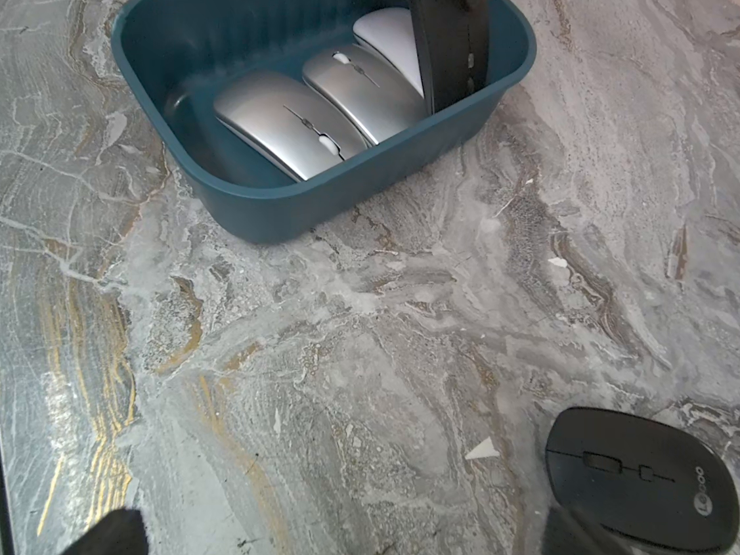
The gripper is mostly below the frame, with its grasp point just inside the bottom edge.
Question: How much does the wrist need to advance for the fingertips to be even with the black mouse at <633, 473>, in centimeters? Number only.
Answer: 9.2

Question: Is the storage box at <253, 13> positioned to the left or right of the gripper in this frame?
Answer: left

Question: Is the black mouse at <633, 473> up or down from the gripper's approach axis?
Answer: down

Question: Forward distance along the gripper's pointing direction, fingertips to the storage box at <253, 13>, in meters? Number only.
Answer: 0.289

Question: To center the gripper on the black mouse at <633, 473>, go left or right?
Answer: right

